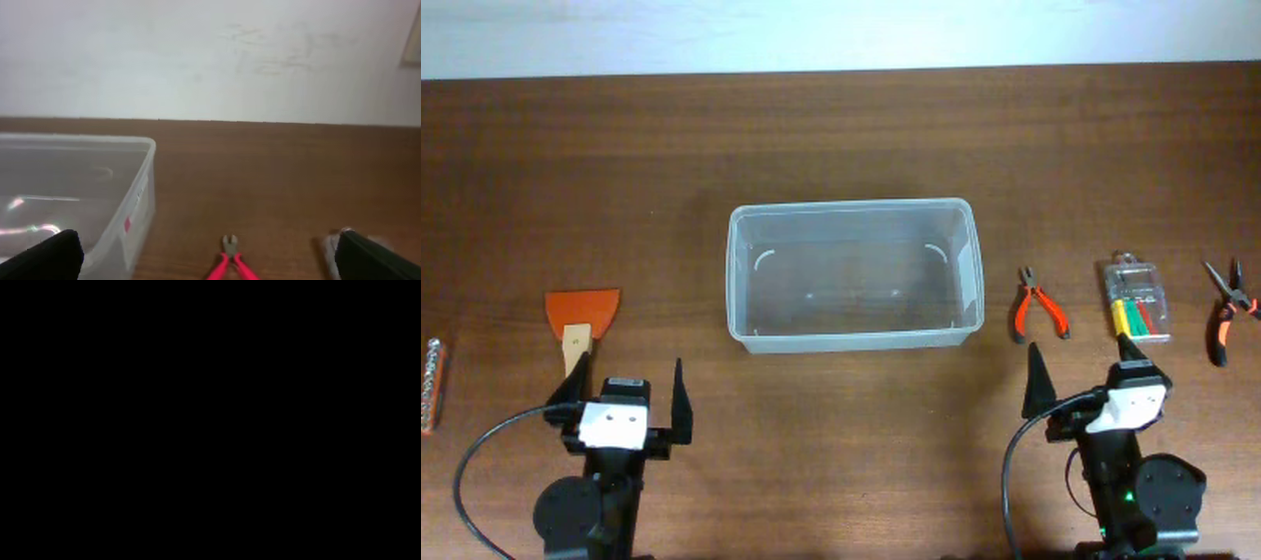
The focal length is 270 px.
- From the gripper's perspective, how far above or below its aim is the red pliers at (249, 275)?
1: down 15.4 cm
2: up 15.4 cm
- 1: down 15.4 cm
- Distance the end effector must still advance to come level with the red pliers at (249, 275)?
1: 5.3 cm
2: 24.3 cm
3: 11.4 cm
4: 2.5 cm
- 3: 11.4 cm
- Is the gripper currently to the right of the red pliers at (249, 275), so that it must move left?
1: No
2: Yes
- 1: No
